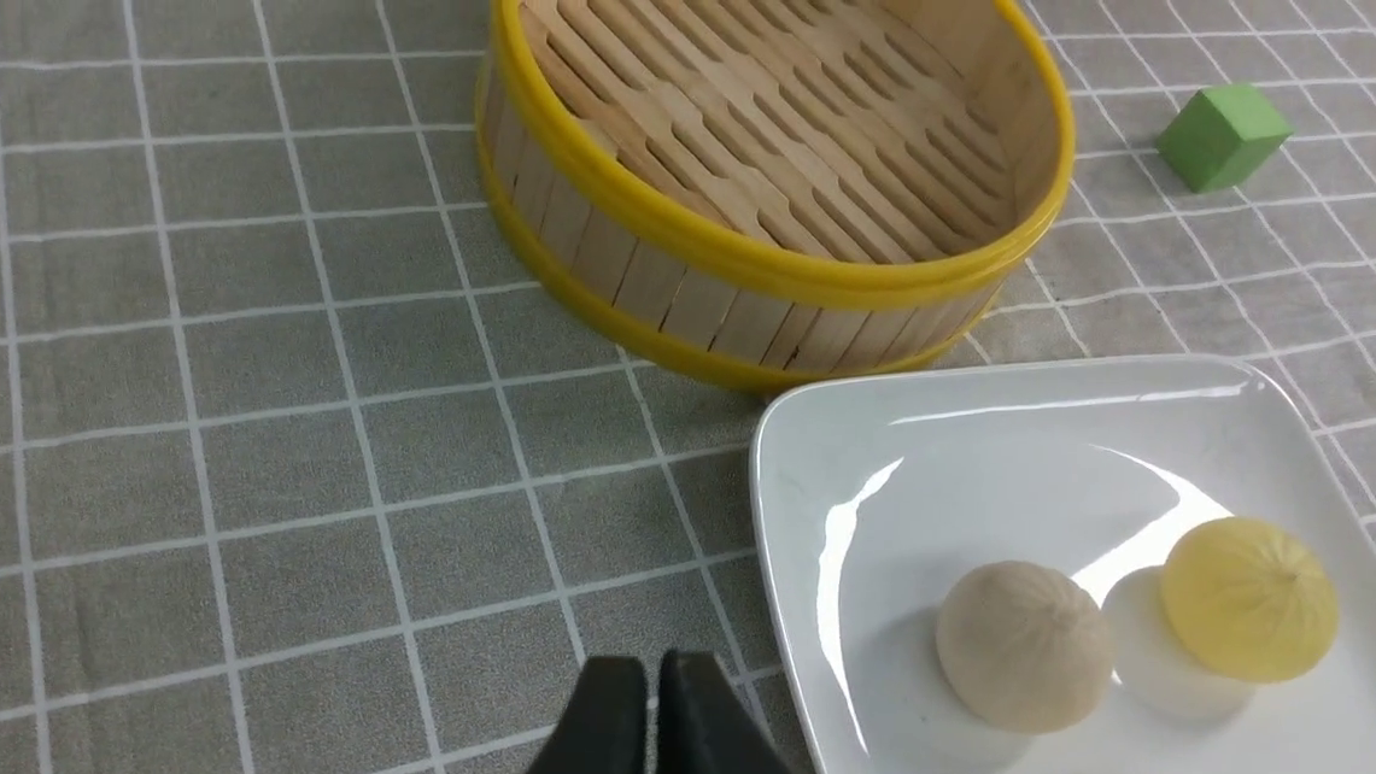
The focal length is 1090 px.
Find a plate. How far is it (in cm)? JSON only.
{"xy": [944, 471], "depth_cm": 39.1}
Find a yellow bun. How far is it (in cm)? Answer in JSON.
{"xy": [1249, 598], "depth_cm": 35.1}
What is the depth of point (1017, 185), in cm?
41.4
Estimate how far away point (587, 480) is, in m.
0.36
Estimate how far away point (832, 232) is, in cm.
40.5
